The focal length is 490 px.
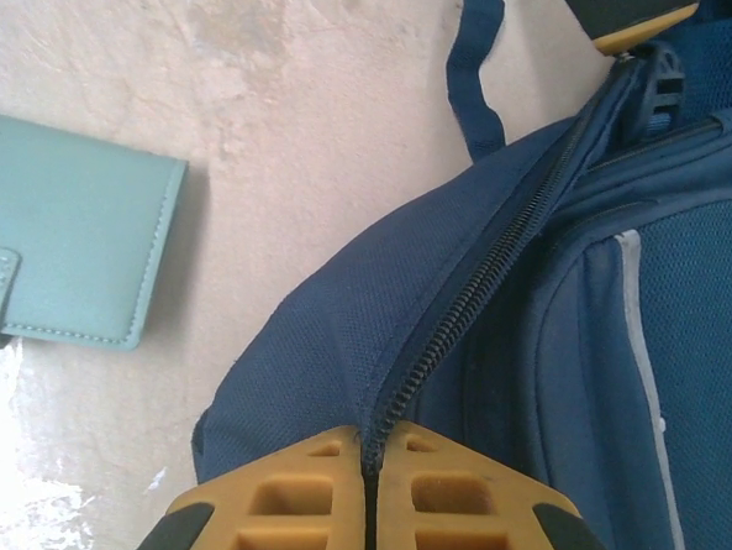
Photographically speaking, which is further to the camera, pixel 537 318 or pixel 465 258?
pixel 537 318

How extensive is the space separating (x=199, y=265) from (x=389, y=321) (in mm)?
127

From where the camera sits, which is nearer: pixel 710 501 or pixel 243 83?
pixel 710 501

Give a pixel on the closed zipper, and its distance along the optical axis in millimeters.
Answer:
[472, 299], 93 millimeters

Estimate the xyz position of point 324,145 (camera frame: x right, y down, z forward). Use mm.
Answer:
(-19, -58, 219)

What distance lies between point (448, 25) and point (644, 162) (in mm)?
124

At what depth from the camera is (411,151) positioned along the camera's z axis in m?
0.230

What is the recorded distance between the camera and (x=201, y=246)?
19.9 cm

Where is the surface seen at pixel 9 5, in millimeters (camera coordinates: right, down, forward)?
(-141, -107, 192)

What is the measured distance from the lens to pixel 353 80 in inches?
8.92

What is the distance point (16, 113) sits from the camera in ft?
0.614

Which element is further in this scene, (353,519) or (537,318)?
(537,318)

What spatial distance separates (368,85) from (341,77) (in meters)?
0.013

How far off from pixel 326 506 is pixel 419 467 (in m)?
0.015

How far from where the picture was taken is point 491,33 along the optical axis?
250 mm

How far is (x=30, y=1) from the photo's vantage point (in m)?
0.194

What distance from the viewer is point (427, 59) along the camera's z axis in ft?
0.783

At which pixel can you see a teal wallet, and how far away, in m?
(70, 230), 0.168 m

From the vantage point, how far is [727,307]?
6.46 inches
